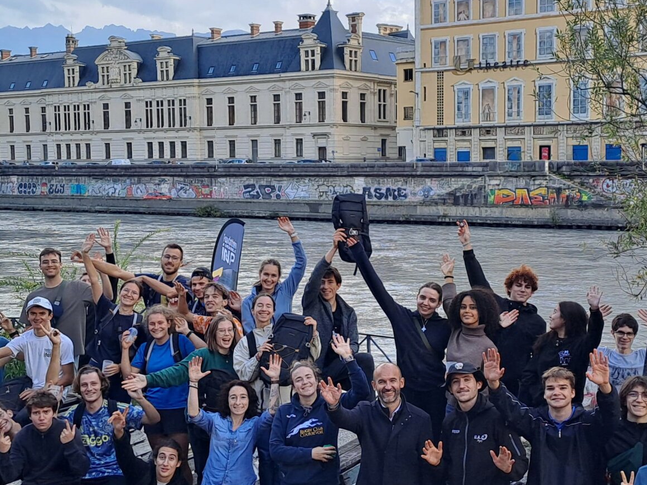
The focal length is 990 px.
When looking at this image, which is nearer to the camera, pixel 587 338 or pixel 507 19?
pixel 587 338

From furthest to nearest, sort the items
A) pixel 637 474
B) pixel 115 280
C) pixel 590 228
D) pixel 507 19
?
pixel 507 19, pixel 590 228, pixel 115 280, pixel 637 474

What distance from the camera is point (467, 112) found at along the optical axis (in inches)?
2952

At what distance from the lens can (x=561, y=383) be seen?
5.65 meters

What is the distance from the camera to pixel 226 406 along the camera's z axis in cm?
698

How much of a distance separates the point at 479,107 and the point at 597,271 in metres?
43.3

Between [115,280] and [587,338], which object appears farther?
[115,280]

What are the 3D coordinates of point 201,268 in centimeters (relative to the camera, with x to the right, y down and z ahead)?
(-118, 26, 972)

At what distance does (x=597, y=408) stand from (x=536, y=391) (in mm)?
1194

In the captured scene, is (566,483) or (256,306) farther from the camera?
(256,306)

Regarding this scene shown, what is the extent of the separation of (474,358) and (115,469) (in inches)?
107

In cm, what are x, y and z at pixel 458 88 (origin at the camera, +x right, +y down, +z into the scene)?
(1036, -1182, 7504)

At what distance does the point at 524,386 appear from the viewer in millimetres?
7138

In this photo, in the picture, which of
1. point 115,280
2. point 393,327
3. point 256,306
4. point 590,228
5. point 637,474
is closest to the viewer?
point 637,474

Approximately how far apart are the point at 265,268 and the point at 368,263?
1.24 metres

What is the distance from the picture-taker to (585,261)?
35.6 meters

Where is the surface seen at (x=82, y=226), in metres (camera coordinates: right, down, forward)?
(-14.60, -1.00, 61.25)

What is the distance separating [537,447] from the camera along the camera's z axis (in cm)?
569

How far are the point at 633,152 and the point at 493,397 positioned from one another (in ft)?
13.2

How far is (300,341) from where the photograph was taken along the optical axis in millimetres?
7729

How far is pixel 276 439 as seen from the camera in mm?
6680

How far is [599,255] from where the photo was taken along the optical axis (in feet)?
125

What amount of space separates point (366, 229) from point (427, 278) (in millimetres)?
22245
